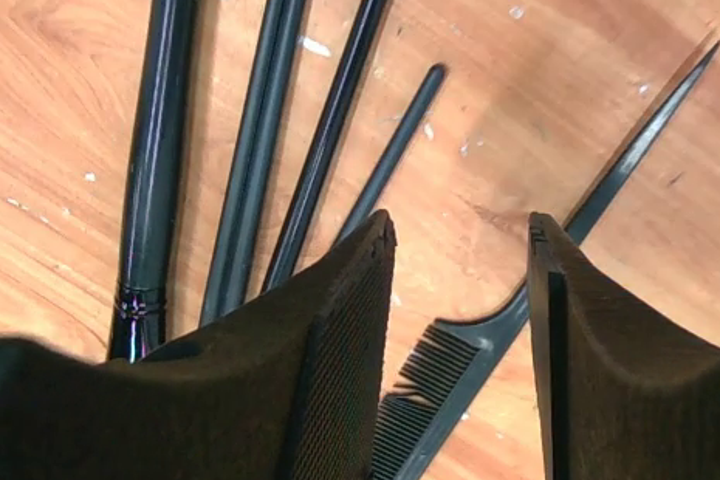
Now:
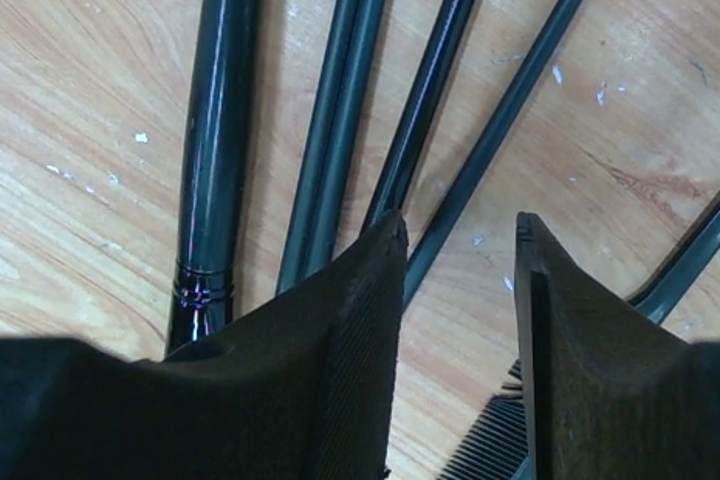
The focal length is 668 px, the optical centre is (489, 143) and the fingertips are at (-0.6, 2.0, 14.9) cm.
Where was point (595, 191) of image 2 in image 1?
[463, 224]
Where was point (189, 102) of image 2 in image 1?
[131, 148]
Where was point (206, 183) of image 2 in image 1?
[144, 212]
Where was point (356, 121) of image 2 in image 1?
[269, 164]
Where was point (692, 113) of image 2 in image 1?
[537, 163]
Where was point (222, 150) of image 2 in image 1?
[157, 186]
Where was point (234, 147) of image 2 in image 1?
[168, 184]
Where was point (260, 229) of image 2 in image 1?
[190, 253]
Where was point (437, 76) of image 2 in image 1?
[332, 131]
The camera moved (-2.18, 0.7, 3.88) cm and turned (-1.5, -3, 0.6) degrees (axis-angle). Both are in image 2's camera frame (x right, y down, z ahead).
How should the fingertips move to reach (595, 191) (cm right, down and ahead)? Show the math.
In image 1: (463, 224)
Lens distortion: small
Corrected for the turn = (463, 224) rotated by (1.5, 3, -0.6) degrees = (499, 206)
Parallax in x = 499 - 595 = -96 px
Pixels from centre = 499 - 489 = 10 px
Depth = (focal length * move right - pixels from centre * move ahead) / parallax = (668 * (-2.18) - 10 * 3.88) / (-96) = (-1456.24 - 38.8) / (-96) = -1495.04 / (-96) = 15.6 cm
Right of the camera = (x - centre x) * depth / focal length = (595 - 489) * 15.6 / 668 = 2.5 cm
Down from the camera = (y - centre y) * depth / focal length = (191 - 143) * 15.6 / 668 = 1.1 cm
Offset = (right, down, depth) - fingertips = (2.5, 1.1, 15.6) - (-0.6, 2.0, 14.9) = (3.1, -0.9, 0.7) cm
Between the fingers? maybe
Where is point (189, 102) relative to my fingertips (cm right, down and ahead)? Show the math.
In image 1: (131, 148)
Lens distortion: small
Corrected for the turn = (131, 148) rotated by (1.5, 3, -0.6) degrees = (175, 134)
Parallax in y = 134 - 102 = 32 px
Pixels from centre = 134 - 143 = -9 px
Depth = (focal length * move down - pixels from centre * move ahead) / parallax = (668 * 0.7 - (-9) * 3.88) / 32 = (467.6 - (-34.92)) / 32 = 502.52 / 32 = 15.7 cm
Right of the camera = (x - centre x) * depth / focal length = (189 - 489) * 15.7 / 668 = -7.1 cm
Down from the camera = (y - centre y) * depth / focal length = (102 - 143) * 15.7 / 668 = -1.0 cm
Offset = (right, down, depth) - fingertips = (-7.1, -1.0, 15.7) - (-0.6, 2.0, 14.9) = (-6.5, -3.0, 0.8) cm
Between the fingers? no
